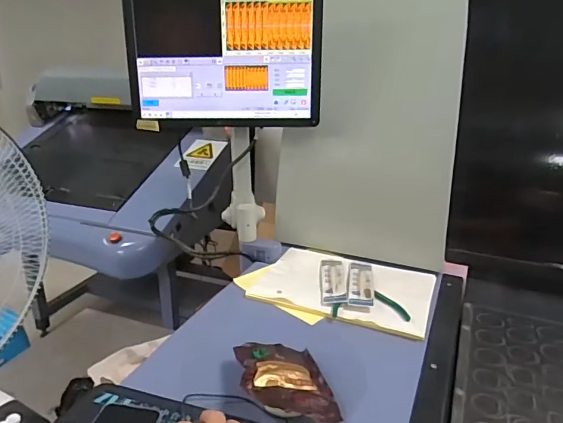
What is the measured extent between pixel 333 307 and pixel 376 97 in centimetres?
44.8

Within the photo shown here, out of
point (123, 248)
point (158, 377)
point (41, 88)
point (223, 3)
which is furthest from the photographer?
point (41, 88)

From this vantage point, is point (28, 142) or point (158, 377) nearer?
point (158, 377)

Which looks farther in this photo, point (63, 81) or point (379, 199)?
point (63, 81)

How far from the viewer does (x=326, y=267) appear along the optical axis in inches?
35.09

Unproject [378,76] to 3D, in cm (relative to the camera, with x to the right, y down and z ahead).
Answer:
(19.8, -27.6, 92.5)

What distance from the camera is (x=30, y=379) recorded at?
0.93 metres

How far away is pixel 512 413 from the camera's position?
1.844 ft

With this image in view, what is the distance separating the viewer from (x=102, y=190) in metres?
1.78

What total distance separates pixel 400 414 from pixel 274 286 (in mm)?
334

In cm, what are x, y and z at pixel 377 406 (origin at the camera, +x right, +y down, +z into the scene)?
(11.9, 24.2, 56.0)

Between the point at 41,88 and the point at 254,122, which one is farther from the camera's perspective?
the point at 41,88

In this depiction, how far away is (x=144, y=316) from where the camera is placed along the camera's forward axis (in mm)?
2359

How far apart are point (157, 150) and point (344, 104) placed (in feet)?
3.63

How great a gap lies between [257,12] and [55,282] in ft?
6.10

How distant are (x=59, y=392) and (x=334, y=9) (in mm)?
986

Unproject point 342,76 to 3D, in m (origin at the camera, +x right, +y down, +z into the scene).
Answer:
(0.127, -0.286, 0.949)

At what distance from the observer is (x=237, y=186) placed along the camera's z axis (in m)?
0.99

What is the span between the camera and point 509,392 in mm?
592

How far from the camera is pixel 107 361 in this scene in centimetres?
99.8

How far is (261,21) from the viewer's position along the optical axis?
808 millimetres

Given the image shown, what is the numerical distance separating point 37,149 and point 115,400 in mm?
1809

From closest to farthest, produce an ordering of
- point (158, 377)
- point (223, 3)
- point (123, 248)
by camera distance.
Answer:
point (158, 377), point (223, 3), point (123, 248)
